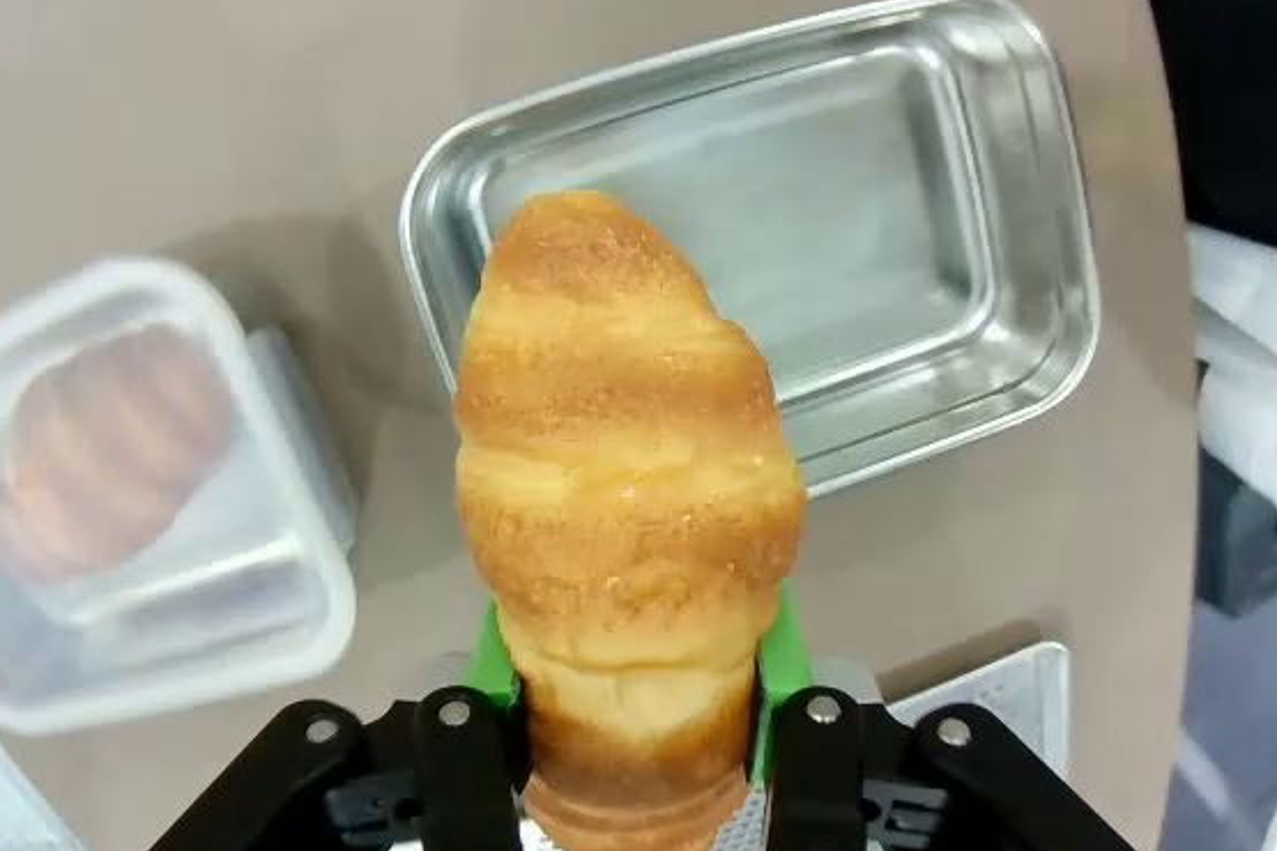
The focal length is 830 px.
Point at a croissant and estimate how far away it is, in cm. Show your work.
Location: (624, 472)
Edge pixels: (471, 546), (800, 542)
Span in the image = √((800 − 471)² + (546 − 542)²) = 329 px
Real span ≈ 4.6 cm
Distance from the camera = focal length × real span / span in the image = 830 × 4.6 / 329 = 11.6 cm
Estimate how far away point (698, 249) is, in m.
0.264
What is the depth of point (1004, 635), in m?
0.326
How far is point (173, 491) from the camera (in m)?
0.255
